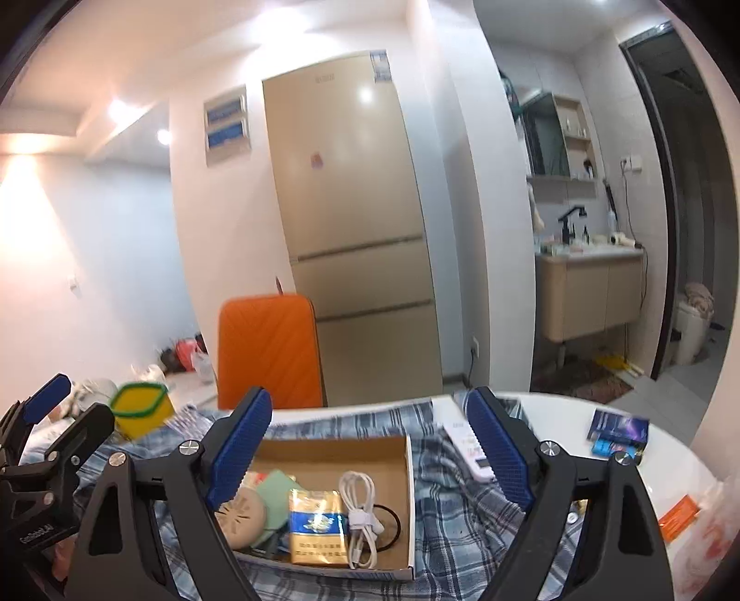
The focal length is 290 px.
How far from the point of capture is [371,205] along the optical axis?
96.7 cm

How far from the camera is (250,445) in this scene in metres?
0.087

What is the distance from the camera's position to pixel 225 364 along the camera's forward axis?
73.0 centimetres

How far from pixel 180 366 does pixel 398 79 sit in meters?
3.143

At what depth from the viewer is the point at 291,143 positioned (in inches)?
35.53

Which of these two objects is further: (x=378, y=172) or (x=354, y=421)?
(x=378, y=172)

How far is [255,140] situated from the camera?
133.7 centimetres

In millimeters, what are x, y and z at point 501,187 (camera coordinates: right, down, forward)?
(535, -506, 994)

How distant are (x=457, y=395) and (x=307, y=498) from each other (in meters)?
0.304

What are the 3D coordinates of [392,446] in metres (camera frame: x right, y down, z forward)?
(0.029, 0.172, 0.334)

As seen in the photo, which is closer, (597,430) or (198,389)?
(597,430)

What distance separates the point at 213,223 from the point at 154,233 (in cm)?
179.7

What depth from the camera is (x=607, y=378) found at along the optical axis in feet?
4.363

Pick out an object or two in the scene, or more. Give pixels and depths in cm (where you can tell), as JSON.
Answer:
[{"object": "blue plaid cloth", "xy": [462, 508], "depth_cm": 23.7}, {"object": "white remote", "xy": [467, 449], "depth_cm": 30.2}, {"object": "open cardboard box", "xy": [333, 446], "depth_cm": 34.3}, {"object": "white table", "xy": [670, 467]}]

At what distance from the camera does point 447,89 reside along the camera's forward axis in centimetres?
96.4

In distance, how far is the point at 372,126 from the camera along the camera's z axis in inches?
34.73

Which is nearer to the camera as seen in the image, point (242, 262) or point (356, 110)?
point (356, 110)

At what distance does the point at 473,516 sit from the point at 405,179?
3.254 ft
